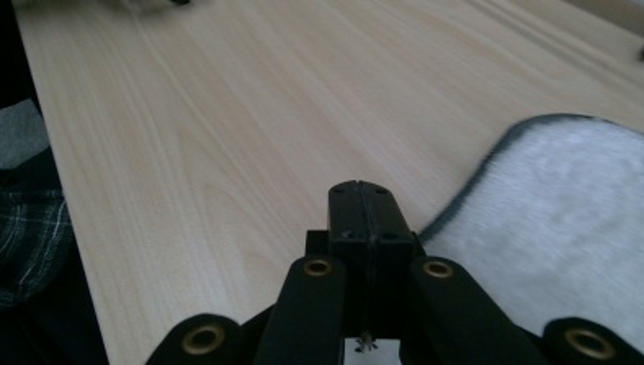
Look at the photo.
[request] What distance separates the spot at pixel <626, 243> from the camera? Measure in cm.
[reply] 12.3cm
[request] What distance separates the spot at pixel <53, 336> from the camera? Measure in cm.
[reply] 22.0cm
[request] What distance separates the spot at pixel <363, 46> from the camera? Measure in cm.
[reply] 20.0cm
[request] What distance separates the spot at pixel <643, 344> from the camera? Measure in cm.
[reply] 11.0cm
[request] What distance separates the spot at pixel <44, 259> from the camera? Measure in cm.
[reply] 22.9cm
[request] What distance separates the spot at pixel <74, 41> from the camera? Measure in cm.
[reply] 26.4cm
